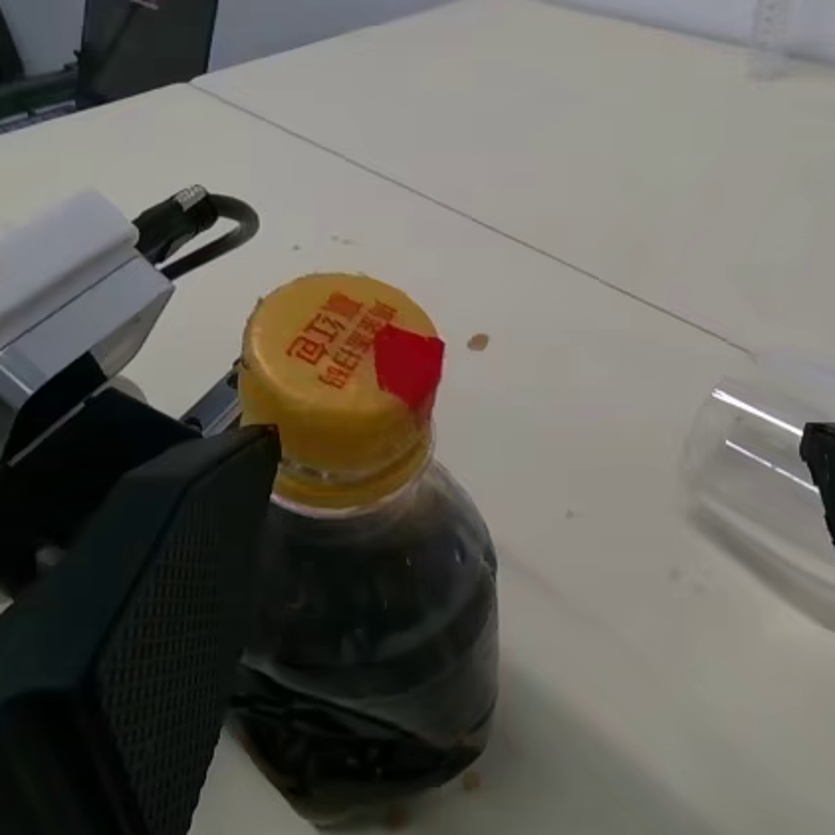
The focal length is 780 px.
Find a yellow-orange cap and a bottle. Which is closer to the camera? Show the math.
Yellow-orange cap: pixel (356, 443), depth ≈ 10.8 cm
Bottle: pixel (367, 673), depth ≈ 13.5 cm
Compare the depths: 10.8 < 13.5
Answer: yellow-orange cap
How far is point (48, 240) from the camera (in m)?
0.138
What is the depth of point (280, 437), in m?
0.109
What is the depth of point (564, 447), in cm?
32.2
